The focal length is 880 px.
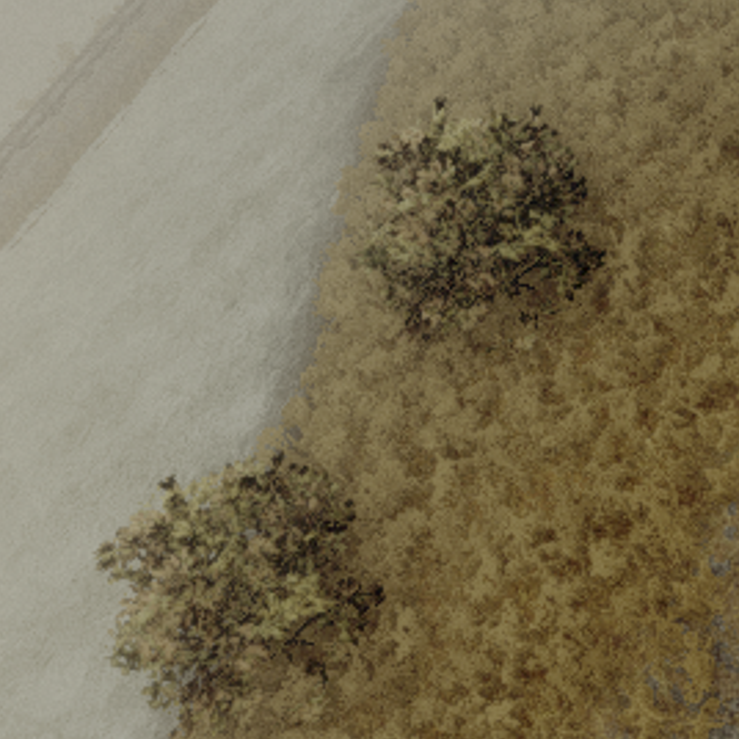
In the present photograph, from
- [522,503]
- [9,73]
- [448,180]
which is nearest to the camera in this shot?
[448,180]

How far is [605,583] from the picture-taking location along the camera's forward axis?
33.2 ft

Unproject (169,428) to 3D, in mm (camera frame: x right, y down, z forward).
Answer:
(-3632, 975, 17723)

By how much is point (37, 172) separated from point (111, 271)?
7.95 meters

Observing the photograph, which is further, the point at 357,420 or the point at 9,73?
the point at 9,73

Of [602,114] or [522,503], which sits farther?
[602,114]

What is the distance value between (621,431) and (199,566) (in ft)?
17.2

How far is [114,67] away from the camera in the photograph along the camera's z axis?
3001 centimetres

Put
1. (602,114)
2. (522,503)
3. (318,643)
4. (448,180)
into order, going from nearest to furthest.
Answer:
1. (448,180)
2. (522,503)
3. (318,643)
4. (602,114)

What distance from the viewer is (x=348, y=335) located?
1470 centimetres

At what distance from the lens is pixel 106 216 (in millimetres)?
25312

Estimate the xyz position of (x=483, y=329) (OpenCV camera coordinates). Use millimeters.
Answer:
(1708, -626, 12847)

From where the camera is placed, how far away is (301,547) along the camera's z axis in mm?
11148

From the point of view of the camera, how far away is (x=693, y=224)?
37.6ft

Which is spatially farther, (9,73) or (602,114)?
(9,73)

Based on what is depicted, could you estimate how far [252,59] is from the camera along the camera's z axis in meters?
25.0

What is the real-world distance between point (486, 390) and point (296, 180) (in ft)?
29.6

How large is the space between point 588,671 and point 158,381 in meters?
11.9

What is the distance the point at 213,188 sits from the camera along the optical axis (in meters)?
22.0

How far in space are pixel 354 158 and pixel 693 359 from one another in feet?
32.4

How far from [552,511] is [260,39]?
19145mm

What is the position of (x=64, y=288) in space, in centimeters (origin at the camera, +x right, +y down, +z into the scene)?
(-778, -231, 2442)

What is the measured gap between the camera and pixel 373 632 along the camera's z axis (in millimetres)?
11712
